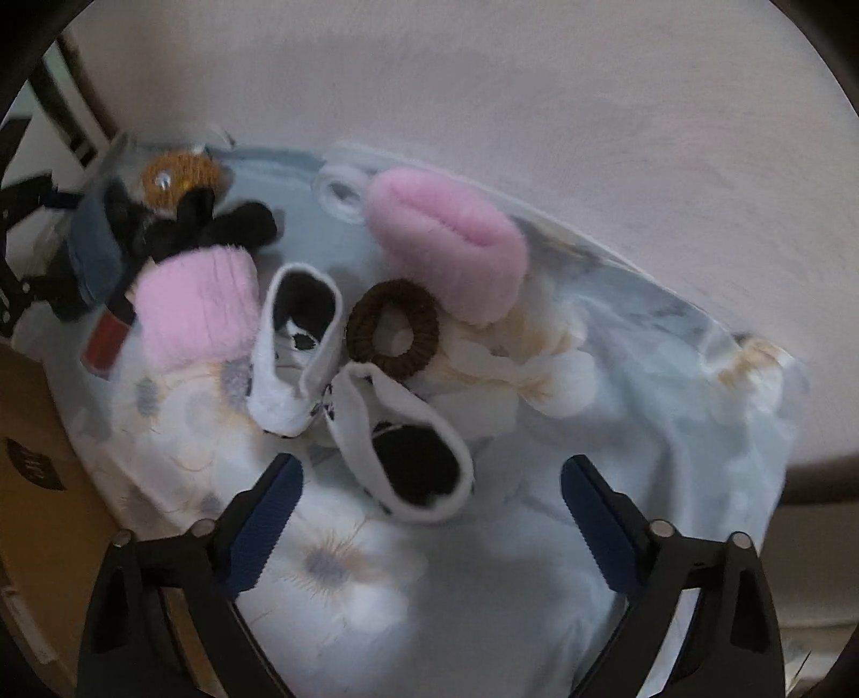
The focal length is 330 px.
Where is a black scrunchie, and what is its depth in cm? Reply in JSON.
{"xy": [401, 294], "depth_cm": 14.5}
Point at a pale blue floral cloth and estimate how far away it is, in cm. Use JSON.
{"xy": [496, 602], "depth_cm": 10.7}
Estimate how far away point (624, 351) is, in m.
0.13
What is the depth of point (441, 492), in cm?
11.5
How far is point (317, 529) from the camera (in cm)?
11.6
